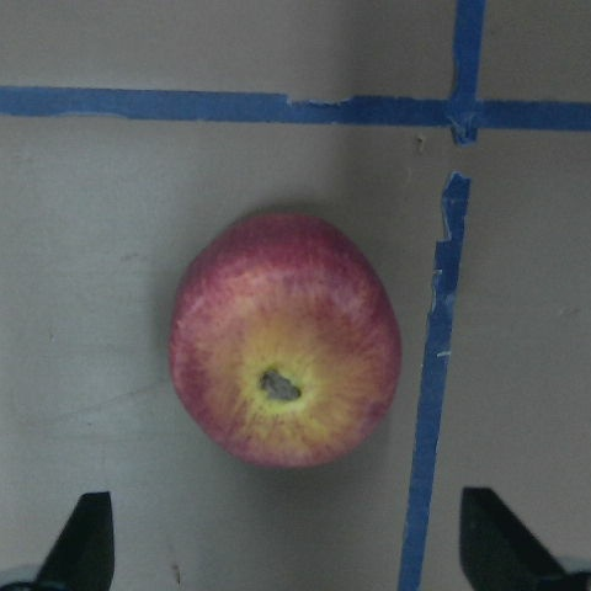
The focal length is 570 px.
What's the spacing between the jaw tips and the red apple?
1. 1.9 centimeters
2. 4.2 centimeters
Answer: 2. 4.2 centimeters
